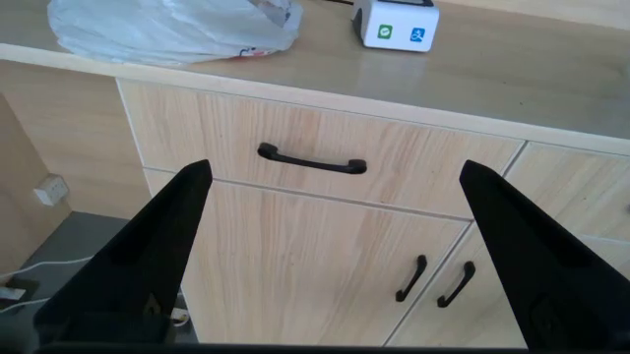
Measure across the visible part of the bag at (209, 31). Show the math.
True size ≈ 24.1 cm
Edge pixels: (53, 31), (297, 31)
Apparent size = 297 - 53 = 244 px
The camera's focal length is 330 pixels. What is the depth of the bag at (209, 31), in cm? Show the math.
Distance from the camera = focal length · true size / apparent size = 330 · 24.1 / 244 = 32.6 cm
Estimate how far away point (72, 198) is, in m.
1.29
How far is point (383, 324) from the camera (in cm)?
63.9
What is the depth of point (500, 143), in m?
0.33
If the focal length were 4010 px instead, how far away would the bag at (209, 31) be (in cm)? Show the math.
Distance from the camera = focal length · true size / apparent size = 4010 · 24.1 / 244 = 396.1 cm
